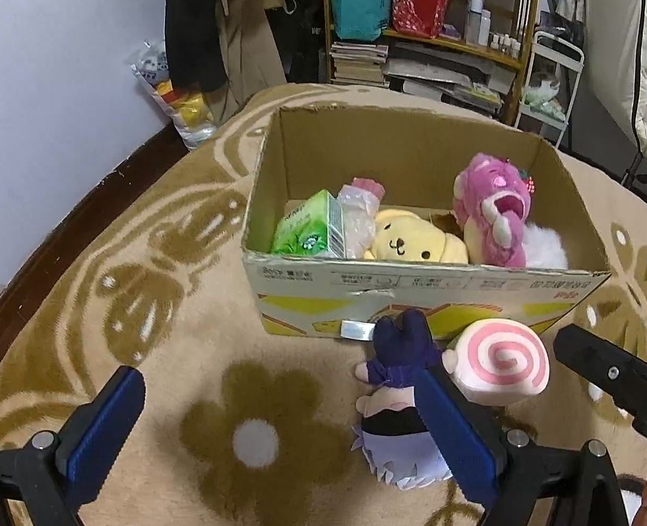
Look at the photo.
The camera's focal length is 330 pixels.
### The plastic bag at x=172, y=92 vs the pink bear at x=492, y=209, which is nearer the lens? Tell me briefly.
The pink bear is nearer the lens.

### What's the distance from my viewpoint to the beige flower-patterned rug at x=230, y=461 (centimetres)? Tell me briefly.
Around 18.6 cm.

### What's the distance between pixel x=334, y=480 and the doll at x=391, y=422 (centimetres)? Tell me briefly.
Around 5.8 cm.

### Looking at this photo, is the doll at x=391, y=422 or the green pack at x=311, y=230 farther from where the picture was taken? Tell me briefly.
The green pack, by depth.

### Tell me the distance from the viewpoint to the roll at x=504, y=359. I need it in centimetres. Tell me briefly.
18.8 cm or so.

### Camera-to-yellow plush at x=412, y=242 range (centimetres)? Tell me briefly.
The camera is 24.1 cm from the yellow plush at x=412, y=242.

